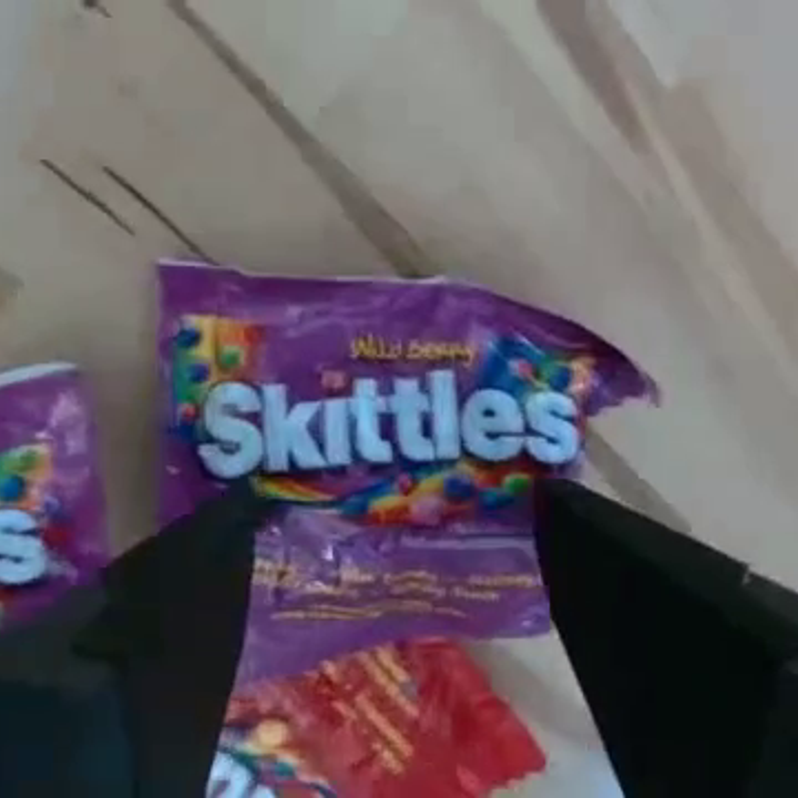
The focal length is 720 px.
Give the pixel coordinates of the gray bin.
No gray bin in this image

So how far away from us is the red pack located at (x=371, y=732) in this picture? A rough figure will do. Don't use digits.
Thirteen centimetres

